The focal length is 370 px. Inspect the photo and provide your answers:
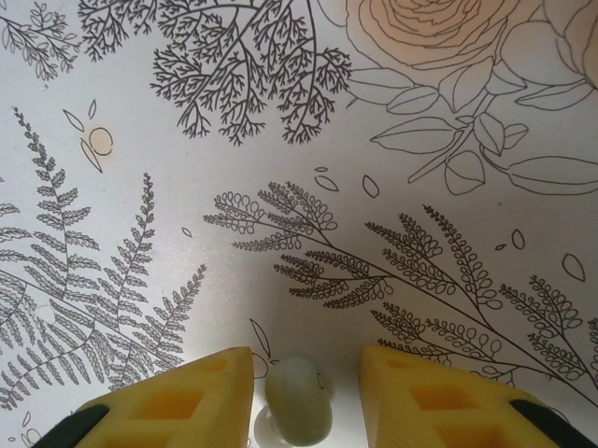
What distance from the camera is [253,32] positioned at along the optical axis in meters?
0.08

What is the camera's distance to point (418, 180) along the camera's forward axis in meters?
0.08

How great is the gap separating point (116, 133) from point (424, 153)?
0.257ft

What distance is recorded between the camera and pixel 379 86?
0.08 m

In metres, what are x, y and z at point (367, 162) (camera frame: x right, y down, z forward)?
(0.015, -0.014, 0.084)

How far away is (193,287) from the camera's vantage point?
10.0 cm

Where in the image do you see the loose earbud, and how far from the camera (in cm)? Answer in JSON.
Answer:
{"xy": [299, 411], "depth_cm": 8.7}

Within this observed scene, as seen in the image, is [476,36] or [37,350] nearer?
[476,36]

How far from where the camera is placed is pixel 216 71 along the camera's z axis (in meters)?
0.09

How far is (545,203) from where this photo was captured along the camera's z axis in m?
0.08

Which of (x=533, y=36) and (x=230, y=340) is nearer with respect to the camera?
(x=533, y=36)

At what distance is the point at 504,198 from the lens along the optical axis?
8.0 centimetres

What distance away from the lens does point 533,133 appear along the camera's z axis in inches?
3.00

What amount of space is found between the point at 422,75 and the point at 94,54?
0.08 m

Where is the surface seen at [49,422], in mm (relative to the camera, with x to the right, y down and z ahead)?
(-84, 66, 120)

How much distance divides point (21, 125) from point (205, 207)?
59mm
